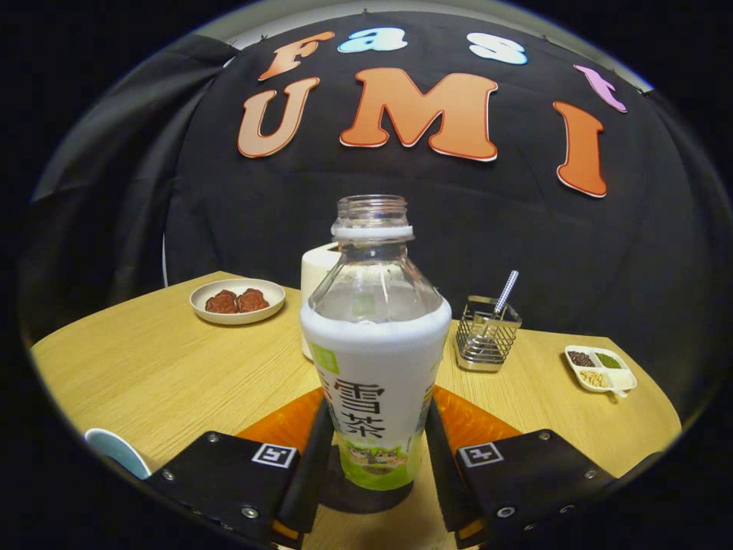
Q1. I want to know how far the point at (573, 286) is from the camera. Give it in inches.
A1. That's 15.5 in.

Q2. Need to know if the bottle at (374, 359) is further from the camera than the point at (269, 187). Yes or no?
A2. no

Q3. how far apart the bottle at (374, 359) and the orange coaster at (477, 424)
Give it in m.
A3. Best guess: 0.066 m.

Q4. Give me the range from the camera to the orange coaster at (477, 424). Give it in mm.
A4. Estimated at 84 mm.

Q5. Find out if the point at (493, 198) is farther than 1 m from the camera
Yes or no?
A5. no

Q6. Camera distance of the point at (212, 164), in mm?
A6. The camera is 608 mm from the point at (212, 164).

